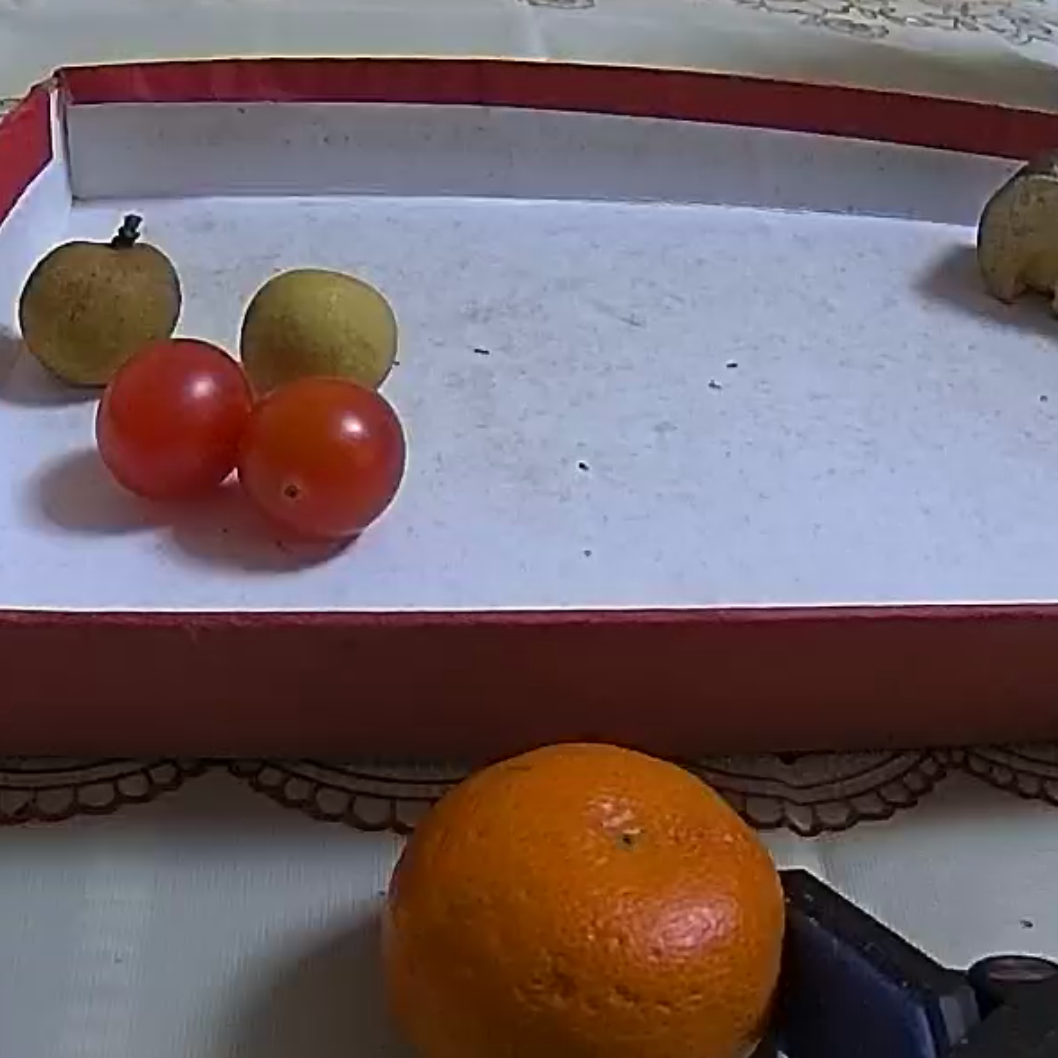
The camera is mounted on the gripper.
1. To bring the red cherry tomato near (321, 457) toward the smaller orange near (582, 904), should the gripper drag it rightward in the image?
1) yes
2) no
1
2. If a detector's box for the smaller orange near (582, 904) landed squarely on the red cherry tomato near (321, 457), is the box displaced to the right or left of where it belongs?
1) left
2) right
1
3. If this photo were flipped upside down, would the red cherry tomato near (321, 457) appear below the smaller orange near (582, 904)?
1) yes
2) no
1
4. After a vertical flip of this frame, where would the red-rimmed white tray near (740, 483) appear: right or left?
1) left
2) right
2
